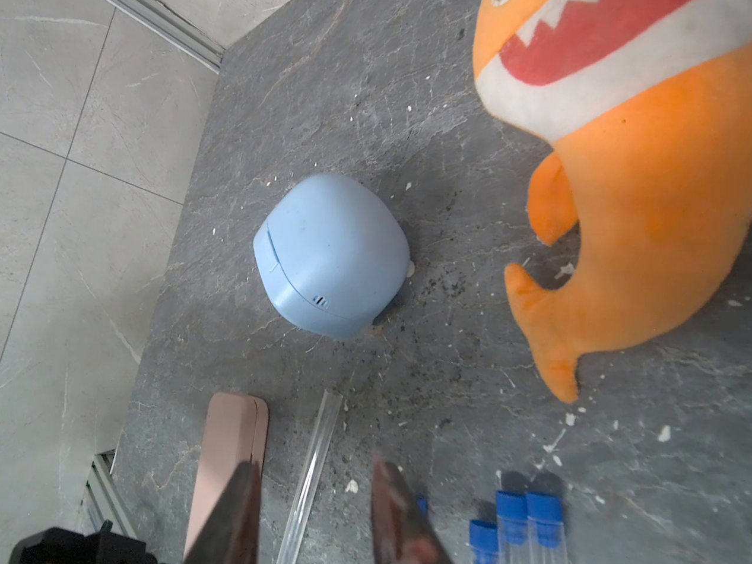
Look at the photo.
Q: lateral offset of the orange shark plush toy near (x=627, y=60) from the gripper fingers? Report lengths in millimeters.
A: From here, 118 millimeters right.
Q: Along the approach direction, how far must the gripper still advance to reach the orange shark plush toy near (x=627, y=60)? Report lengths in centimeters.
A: It's 10.7 centimeters.
